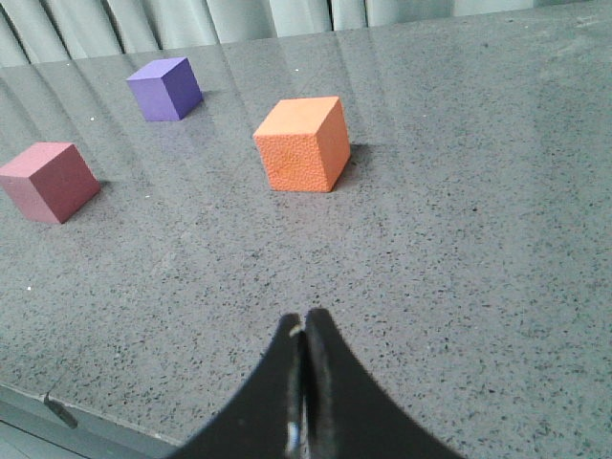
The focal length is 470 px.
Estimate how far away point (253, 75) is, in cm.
65.9
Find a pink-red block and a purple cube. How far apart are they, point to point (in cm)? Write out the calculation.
Pink-red block: pixel (50, 181), depth ≈ 45.5 cm
Purple cube: pixel (164, 86), depth ≈ 57.5 cm
Gap across the image ≈ 14.5 cm
Depth gap = 57.5 - 45.5 = 12.0 cm
Total distance = √(gap across the image² + depth gap²) = √(14.5² + 12.0²) = 18.8 cm
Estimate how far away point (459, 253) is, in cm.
31.7
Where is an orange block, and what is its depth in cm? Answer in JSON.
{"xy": [300, 138], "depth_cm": 37.9}
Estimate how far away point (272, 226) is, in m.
0.389
